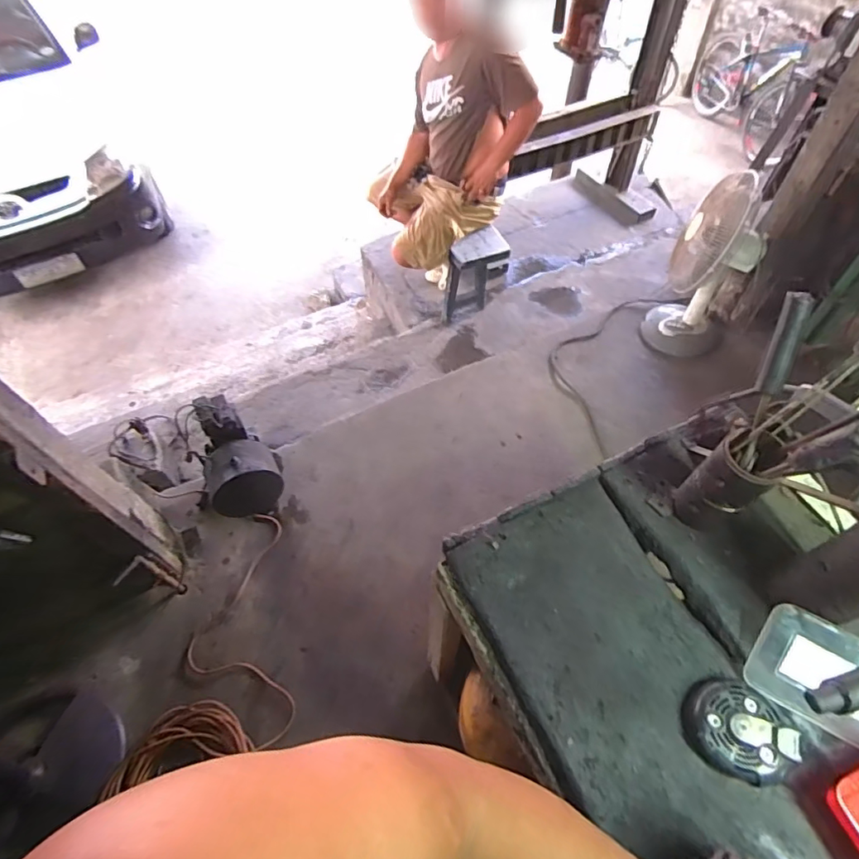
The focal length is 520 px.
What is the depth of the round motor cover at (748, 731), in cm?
62.9
